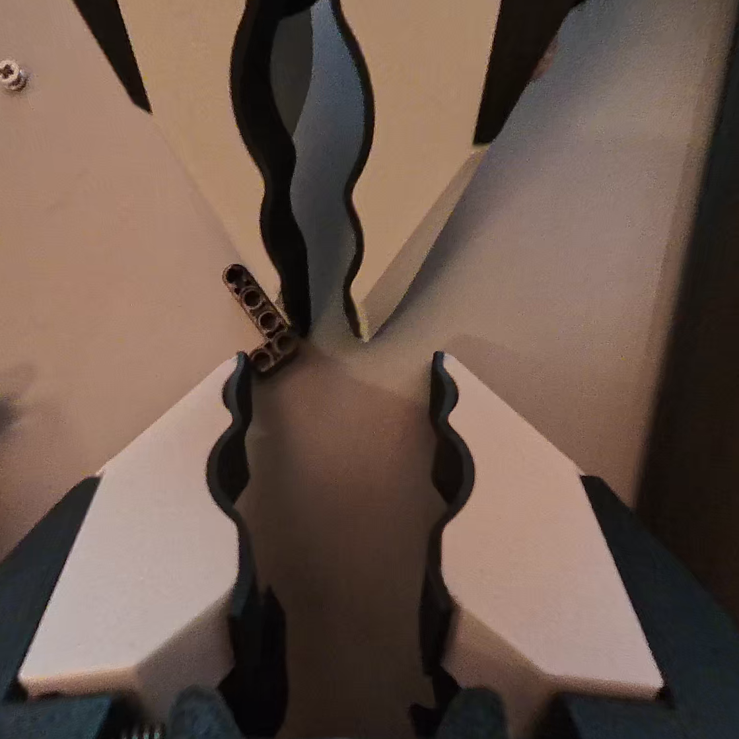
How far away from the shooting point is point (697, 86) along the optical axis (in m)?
0.175

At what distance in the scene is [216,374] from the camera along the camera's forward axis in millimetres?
121

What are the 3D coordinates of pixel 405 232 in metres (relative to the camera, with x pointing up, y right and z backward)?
(0.027, 0.007, -0.114)

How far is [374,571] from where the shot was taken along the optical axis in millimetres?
144

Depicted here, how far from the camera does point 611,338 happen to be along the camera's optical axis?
15.9cm

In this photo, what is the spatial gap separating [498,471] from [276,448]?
76 millimetres

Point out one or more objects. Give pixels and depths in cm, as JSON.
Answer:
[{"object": "small L-shaped beam", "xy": [260, 322], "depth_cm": 15.2}, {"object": "small white bush", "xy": [12, 73], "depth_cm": 16.7}, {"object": "tabletop", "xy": [52, 221], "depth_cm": 16.2}]

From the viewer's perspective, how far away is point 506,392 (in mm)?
155

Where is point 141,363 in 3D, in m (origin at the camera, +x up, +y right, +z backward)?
(0.000, -0.067, -0.154)

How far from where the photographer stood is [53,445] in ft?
0.486

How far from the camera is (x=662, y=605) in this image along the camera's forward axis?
0.228 ft

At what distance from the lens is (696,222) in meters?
0.165
